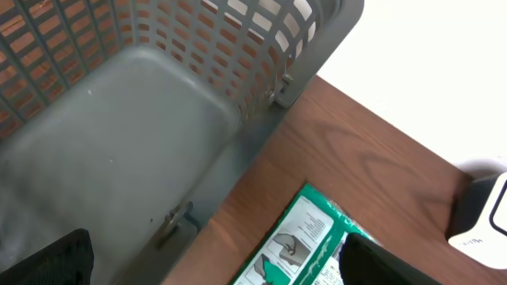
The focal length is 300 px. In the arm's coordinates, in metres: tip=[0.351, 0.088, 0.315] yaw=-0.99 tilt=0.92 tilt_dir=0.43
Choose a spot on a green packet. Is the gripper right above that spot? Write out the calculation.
Green packet: pixel (288, 277)
Where the gripper would land: (170, 276)
Offset right in the picture: about 0.155 m
Offset up in the picture: about 0.000 m
Picture right, in the arm's axes = (cos(yaw), sin(yaw)) = (cos(-0.99), sin(-0.99)) = (0.549, -0.836)
Picture up, in the arm's axes = (-sin(yaw), cos(yaw)) = (0.836, 0.549)
Move = offset right * picture right + offset up * picture up = 0.155 * (0.549, -0.836) + 0.000 * (0.836, 0.549) = (0.085, -0.130) m
Goal = tip + move = (0.351, 0.088) + (0.085, -0.130) = (0.436, -0.042) m
Length of the move = sqrt(0.085^2 + (-0.130)^2) = 0.155 m
Lined up (within 0.02 m)? 0.155 >= 0.02, so no
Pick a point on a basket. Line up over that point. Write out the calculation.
Basket: pixel (202, 50)
Where the gripper would land: (170, 276)
Offset right in the picture: about 0.019 m
Offset up in the picture: about 0.276 m
Picture right, in the arm's axes = (cos(yaw), sin(yaw)) = (cos(-0.99), sin(-0.99)) = (0.549, -0.836)
Picture up, in the arm's axes = (-sin(yaw), cos(yaw)) = (0.836, 0.549)
Move = offset right * picture right + offset up * picture up = 0.019 * (0.549, -0.836) + 0.276 * (0.836, 0.549) = (0.241, 0.136) m
Goal = tip + move = (0.351, 0.088) + (0.241, 0.136) = (0.592, 0.224) m
Length of the move = sqrt(0.241^2 + 0.136^2) = 0.277 m
Lined up before moving (within 0.02 m)? 0.277 >= 0.02, so no
